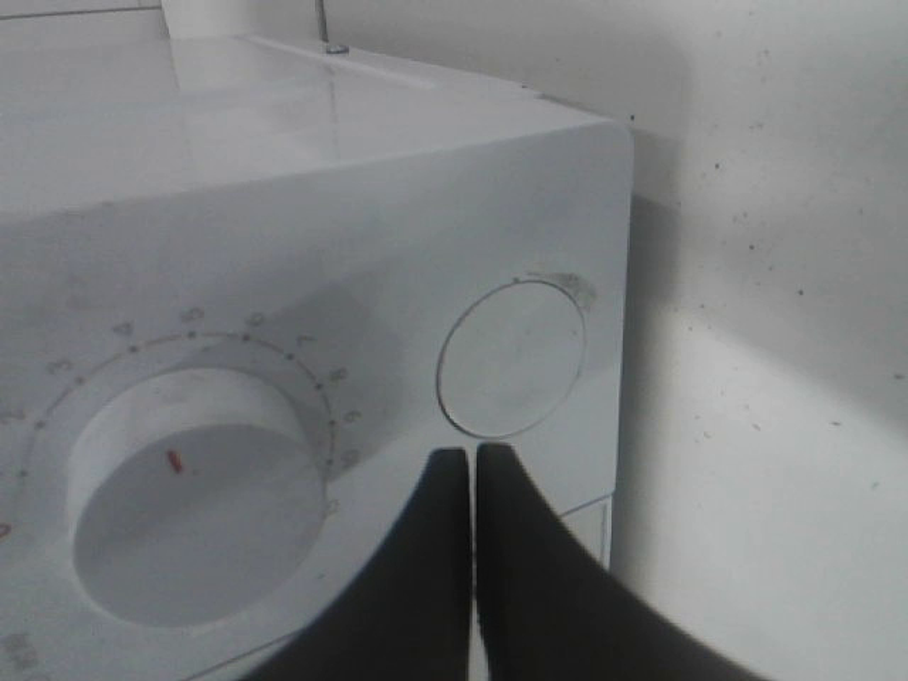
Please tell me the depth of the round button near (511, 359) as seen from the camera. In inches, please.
5.6 inches
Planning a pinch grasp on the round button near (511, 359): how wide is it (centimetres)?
3.4 centimetres
